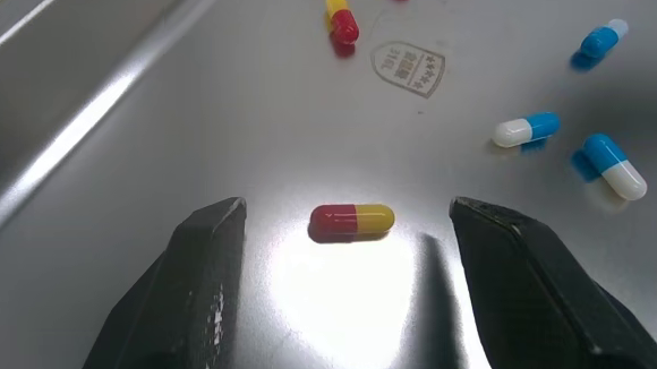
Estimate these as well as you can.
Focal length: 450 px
Judging from the image, the blue-white capsule at pixel (607, 157) is about 2 cm long.
